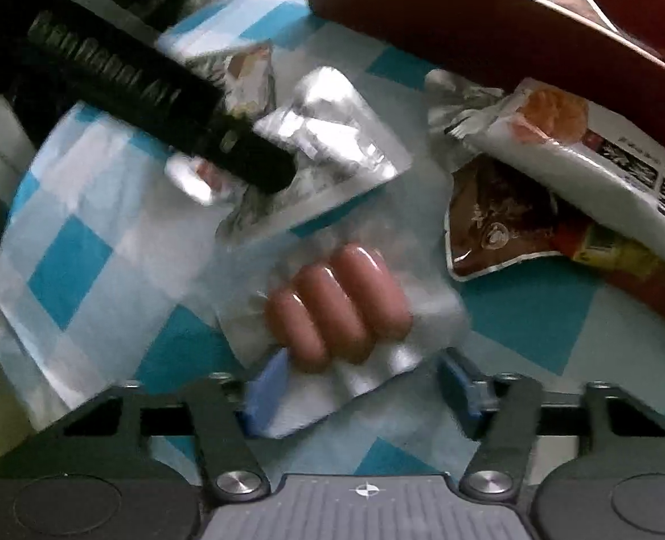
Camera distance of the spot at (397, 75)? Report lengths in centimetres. 23.2 cm
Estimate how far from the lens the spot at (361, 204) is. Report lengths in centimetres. 19.4 cm
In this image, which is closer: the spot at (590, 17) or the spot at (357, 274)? the spot at (357, 274)
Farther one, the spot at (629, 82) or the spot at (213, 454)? the spot at (629, 82)
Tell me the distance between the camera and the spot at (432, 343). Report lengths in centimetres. 16.0 cm
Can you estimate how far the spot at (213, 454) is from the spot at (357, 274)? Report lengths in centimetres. 9.8 cm
